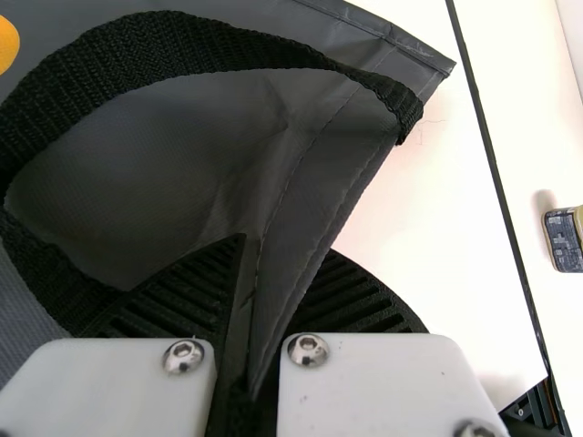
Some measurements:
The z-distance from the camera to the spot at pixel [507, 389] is 0.44 metres.
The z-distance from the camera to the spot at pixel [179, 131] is 0.20 metres.
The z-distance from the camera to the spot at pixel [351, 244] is 0.37 metres.
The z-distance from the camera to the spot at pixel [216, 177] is 0.21 metres.
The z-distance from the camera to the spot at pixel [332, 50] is 0.30 metres.
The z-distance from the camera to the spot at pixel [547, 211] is 0.53 metres.
